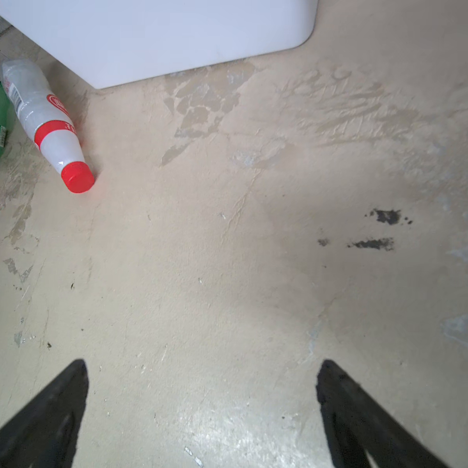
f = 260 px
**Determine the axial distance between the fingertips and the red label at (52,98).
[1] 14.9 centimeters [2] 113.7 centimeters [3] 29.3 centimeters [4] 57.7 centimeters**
[3] 29.3 centimeters

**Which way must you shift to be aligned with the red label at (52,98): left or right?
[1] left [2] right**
[1] left

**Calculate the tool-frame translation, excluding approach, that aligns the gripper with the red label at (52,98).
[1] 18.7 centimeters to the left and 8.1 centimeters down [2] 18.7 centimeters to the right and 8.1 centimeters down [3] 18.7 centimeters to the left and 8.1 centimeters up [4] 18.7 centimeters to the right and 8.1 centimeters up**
[3] 18.7 centimeters to the left and 8.1 centimeters up

